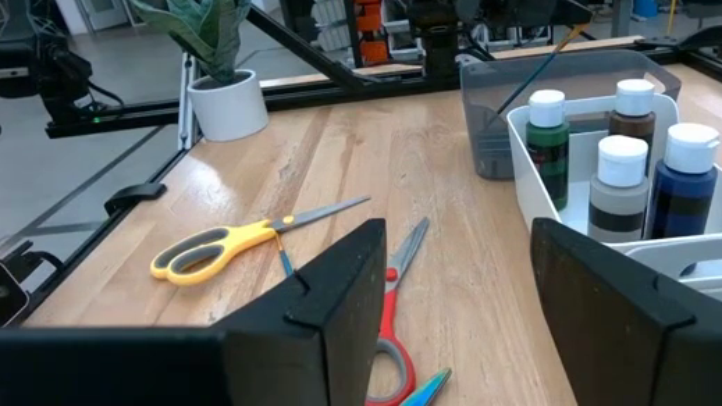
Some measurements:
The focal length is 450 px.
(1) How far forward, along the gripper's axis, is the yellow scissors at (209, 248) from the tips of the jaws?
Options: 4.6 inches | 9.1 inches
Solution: 9.1 inches
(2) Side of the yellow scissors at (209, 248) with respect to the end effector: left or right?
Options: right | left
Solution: left
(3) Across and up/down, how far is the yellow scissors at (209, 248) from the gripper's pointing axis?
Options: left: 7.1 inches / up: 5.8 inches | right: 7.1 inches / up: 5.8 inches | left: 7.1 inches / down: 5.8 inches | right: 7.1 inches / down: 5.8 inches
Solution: left: 7.1 inches / down: 5.8 inches
